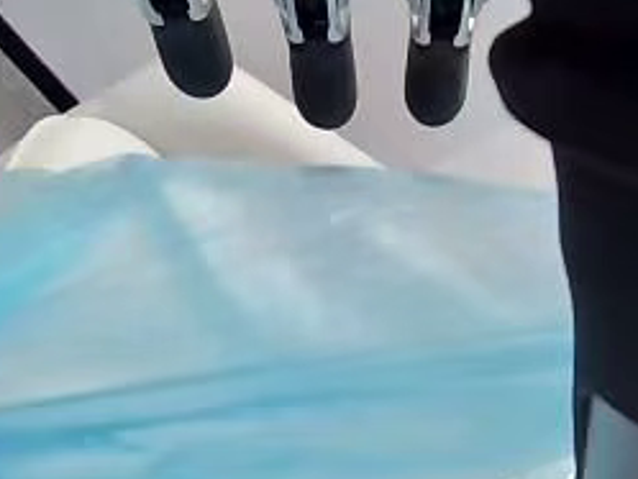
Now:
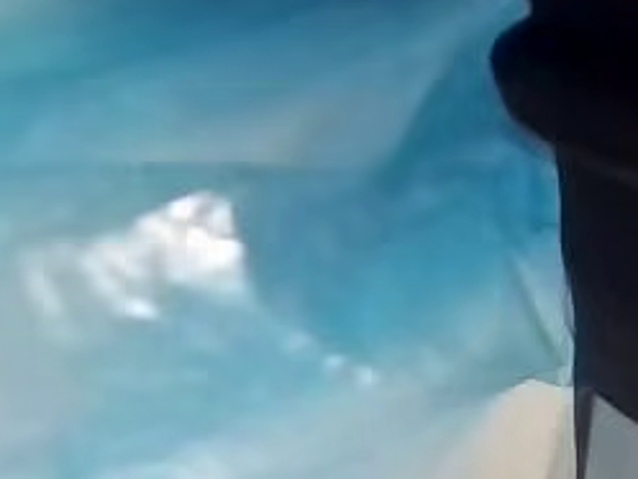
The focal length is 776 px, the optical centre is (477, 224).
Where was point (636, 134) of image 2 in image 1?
on the gripper
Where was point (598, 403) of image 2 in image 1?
on the gripper
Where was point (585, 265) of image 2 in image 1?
on the gripper
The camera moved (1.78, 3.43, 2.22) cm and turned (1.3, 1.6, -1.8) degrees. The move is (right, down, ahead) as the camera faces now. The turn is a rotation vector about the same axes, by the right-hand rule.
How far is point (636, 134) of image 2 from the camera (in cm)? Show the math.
In image 1: it moves with the camera, so can't triangulate
Estimated depth ≈ 7.8 cm
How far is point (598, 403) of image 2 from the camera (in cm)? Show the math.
In image 1: it moves with the camera, so can't triangulate
Estimated depth ≈ 10.4 cm
